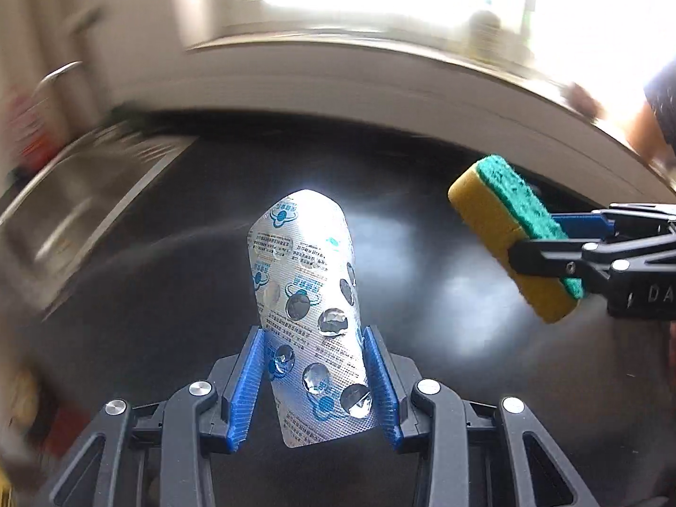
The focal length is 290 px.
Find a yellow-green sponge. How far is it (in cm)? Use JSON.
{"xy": [490, 196], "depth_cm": 12.8}
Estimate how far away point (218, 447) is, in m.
0.063
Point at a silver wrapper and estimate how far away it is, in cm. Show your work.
Location: (300, 243)
Opposite edges: (262, 324), (358, 309)
Apparent size = sqrt((358 - 262)^2 + (324 - 309)^2) = 97 px
True size: about 4.1 cm
Distance = focal length * true size / apparent size = 290 * 4.1 / 97 = 12.3 cm
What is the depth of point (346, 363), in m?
0.099
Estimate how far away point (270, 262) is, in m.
0.133
